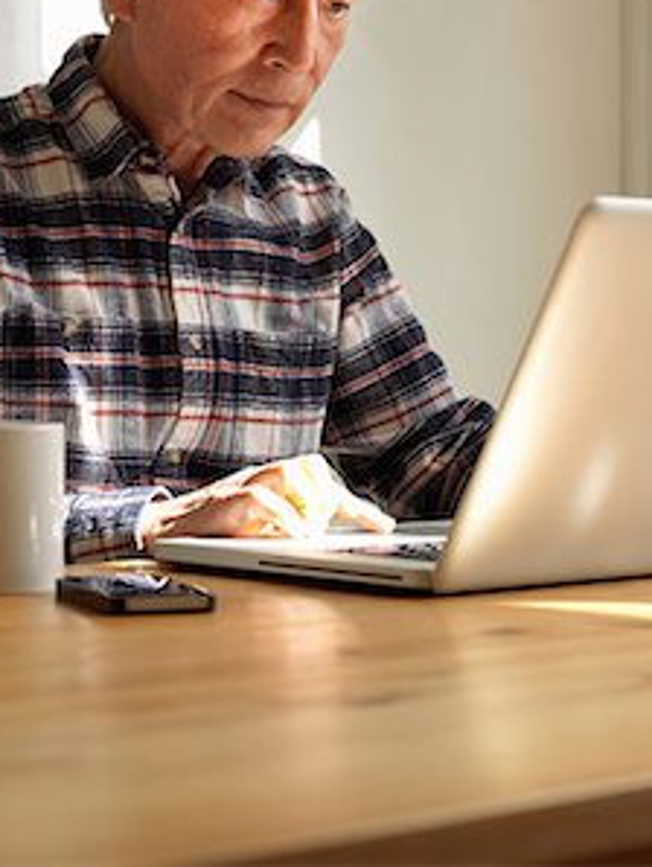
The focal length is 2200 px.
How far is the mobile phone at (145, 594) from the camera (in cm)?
134.2
